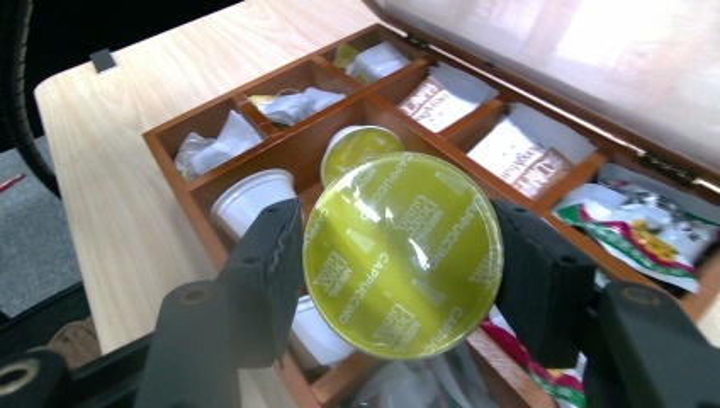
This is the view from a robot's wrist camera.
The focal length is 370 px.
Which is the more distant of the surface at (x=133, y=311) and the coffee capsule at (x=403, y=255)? surface at (x=133, y=311)
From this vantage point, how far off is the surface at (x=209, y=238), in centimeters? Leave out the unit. 17.5
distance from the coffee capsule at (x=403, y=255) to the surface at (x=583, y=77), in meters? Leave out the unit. 0.206
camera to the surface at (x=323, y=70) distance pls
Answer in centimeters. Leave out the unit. 26.1
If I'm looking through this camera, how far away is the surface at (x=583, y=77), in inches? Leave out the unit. 8.7
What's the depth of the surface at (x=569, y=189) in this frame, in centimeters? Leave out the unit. 17.2
